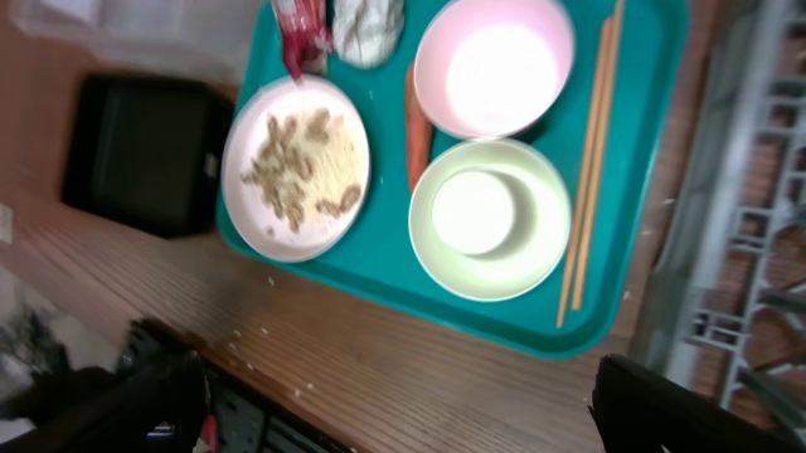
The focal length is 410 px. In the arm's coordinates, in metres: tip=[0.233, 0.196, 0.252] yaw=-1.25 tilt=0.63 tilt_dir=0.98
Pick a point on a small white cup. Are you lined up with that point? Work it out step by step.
Small white cup: pixel (474, 200)
Where the gripper would land if lowered straight down: (521, 291)
Gap right in the picture ~ -0.025 m
Gap up in the picture ~ 0.061 m
Picture right, in the arm's axes = (cos(yaw), sin(yaw)) = (cos(-1.25), sin(-1.25)) = (0.315, -0.949)
Picture up, in the arm's axes = (-sin(yaw), cos(yaw)) = (0.949, 0.315)
Move = gap right * picture right + gap up * picture up = -0.025 * (0.315, -0.949) + 0.061 * (0.949, 0.315) = (0.050, 0.043) m
Target = tip + move = (0.233, 0.196) + (0.050, 0.043) = (0.283, 0.239) m
Distance to move = sqrt(0.050**2 + 0.043**2) = 0.066 m
Lined up (within 0.02 m)? 0.066 >= 0.02, so no
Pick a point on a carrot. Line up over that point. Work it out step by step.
Carrot: pixel (418, 125)
Where the gripper would land if lowered straight down: (521, 291)
Gap right in the picture ~ -0.089 m
Gap up in the picture ~ 0.136 m
Picture right, in the arm's axes = (cos(yaw), sin(yaw)) = (cos(-1.25), sin(-1.25)) = (0.315, -0.949)
Picture up, in the arm's axes = (-sin(yaw), cos(yaw)) = (0.949, 0.315)
Move = gap right * picture right + gap up * picture up = -0.089 * (0.315, -0.949) + 0.136 * (0.949, 0.315) = (0.101, 0.127) m
Target = tip + move = (0.233, 0.196) + (0.101, 0.127) = (0.334, 0.323) m
Distance to move = sqrt(0.101**2 + 0.127**2) = 0.162 m
Lined up before moving (within 0.02 m)? 0.162 >= 0.02, so no
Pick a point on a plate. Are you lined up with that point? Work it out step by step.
Plate: pixel (286, 98)
Where the gripper would land if lowered straight down: (521, 291)
Gap right in the picture ~ -0.245 m
Gap up in the picture ~ 0.188 m
Picture right, in the arm's axes = (cos(yaw), sin(yaw)) = (cos(-1.25), sin(-1.25)) = (0.315, -0.949)
Picture up, in the arm's axes = (-sin(yaw), cos(yaw)) = (0.949, 0.315)
Move = gap right * picture right + gap up * picture up = -0.245 * (0.315, -0.949) + 0.188 * (0.949, 0.315) = (0.101, 0.292) m
Target = tip + move = (0.233, 0.196) + (0.101, 0.292) = (0.334, 0.488) m
Distance to move = sqrt(0.101**2 + 0.292**2) = 0.309 m
Lined up (within 0.02 m)? 0.309 >= 0.02, so no
